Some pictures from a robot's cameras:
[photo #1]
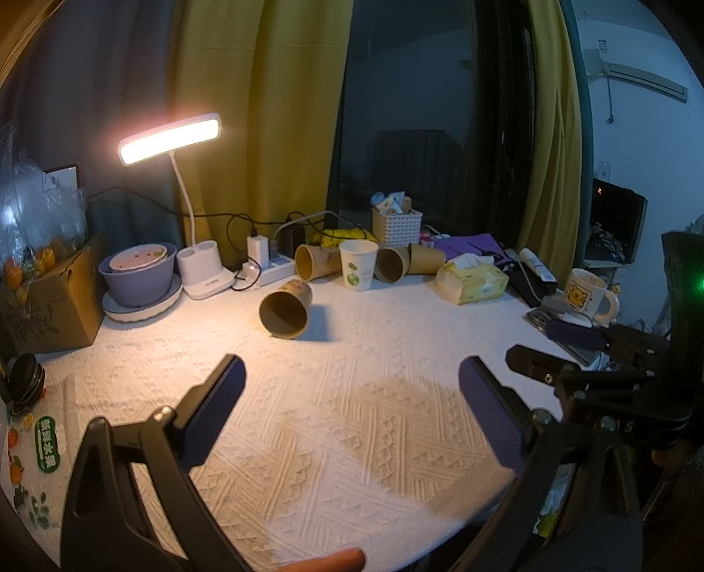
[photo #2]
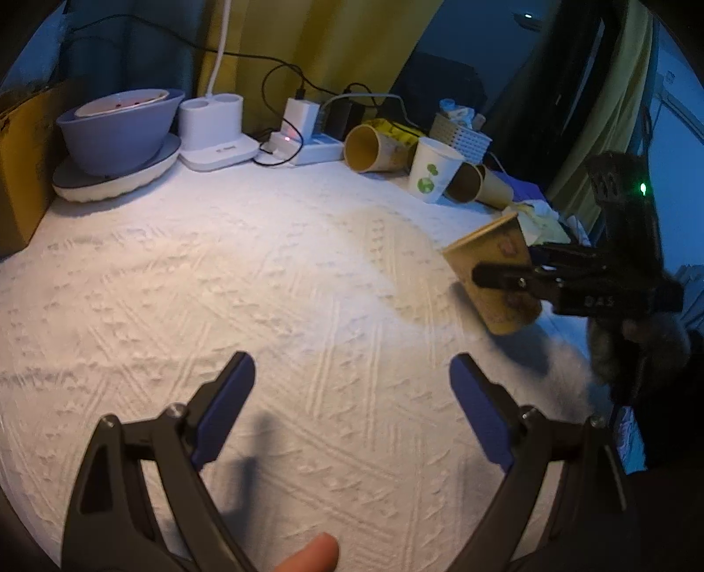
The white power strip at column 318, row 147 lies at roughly 0.34 m from the camera.
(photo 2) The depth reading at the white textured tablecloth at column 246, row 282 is 0.18 m.
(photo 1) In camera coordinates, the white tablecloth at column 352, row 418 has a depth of 0.26 m.
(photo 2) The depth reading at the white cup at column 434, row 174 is 0.33 m.
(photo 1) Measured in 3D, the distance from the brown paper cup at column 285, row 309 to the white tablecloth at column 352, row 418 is 0.20 m.
